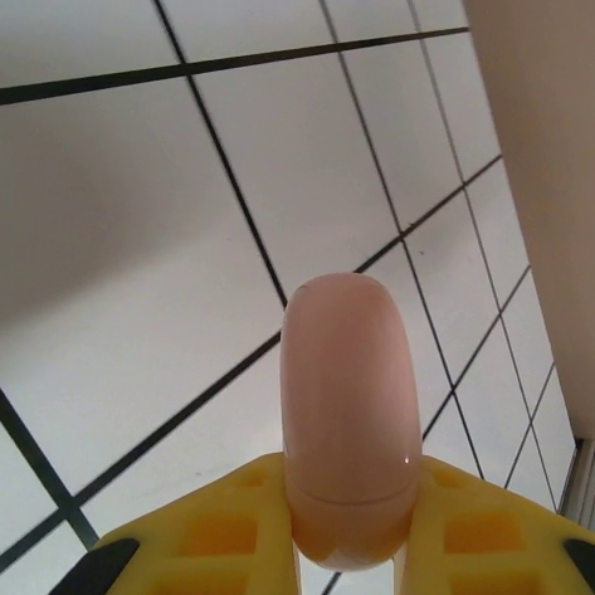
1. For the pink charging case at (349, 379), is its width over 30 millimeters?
no
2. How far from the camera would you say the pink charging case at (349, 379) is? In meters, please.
0.067 meters
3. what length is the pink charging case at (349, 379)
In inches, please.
1.7 inches
